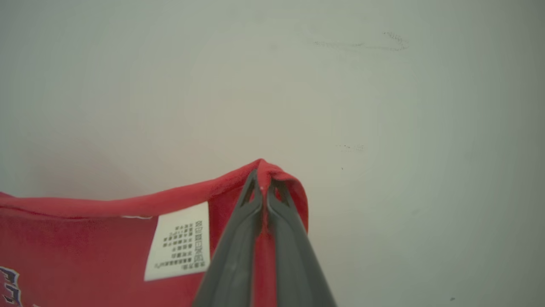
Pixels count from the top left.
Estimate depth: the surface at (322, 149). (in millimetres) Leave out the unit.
300

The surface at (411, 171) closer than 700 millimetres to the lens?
yes

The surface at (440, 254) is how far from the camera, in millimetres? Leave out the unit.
278

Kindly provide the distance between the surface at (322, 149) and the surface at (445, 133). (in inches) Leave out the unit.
6.3

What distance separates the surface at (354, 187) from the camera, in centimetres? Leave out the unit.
29.5

